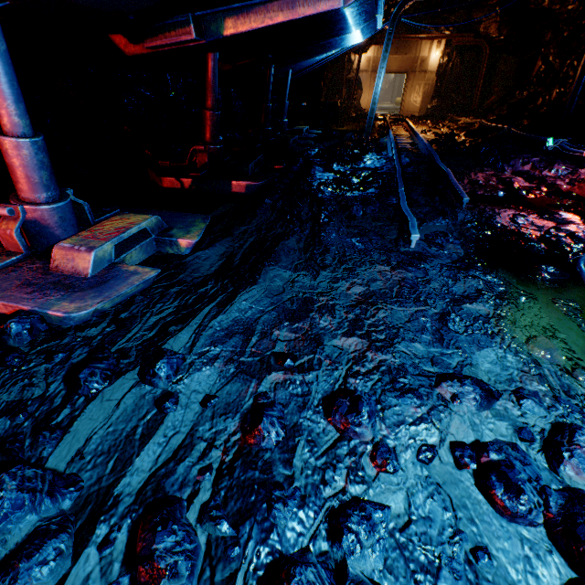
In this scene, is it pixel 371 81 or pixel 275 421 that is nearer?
pixel 275 421

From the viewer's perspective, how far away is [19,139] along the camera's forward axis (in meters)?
2.00

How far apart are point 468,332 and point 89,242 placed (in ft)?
8.95

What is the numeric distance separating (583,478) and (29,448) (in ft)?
7.44

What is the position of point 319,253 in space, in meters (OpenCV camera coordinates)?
(0.25, -0.36, 2.74)

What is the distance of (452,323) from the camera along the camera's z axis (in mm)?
1997

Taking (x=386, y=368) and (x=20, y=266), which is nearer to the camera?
(x=386, y=368)

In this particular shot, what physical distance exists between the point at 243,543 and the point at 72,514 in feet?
2.07

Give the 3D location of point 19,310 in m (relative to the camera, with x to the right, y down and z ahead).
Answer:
(-1.57, 0.10, 1.68)

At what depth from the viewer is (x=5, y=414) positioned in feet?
4.33

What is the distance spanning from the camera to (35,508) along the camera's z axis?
3.26ft

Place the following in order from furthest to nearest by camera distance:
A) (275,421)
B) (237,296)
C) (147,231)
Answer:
(147,231) → (237,296) → (275,421)

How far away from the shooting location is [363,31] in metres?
5.34

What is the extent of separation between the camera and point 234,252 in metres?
2.76

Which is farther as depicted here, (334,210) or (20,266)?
(334,210)

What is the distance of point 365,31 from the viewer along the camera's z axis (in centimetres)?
544

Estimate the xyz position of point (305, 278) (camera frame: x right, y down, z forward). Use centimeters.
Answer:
(11, -12, 240)

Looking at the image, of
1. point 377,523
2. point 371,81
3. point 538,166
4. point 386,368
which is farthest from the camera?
point 371,81

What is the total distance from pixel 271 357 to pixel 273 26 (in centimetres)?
350

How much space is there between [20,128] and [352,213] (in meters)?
3.06

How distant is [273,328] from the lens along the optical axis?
6.20ft

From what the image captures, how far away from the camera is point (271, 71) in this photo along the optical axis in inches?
242

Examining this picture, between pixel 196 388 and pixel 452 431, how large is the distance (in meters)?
1.25
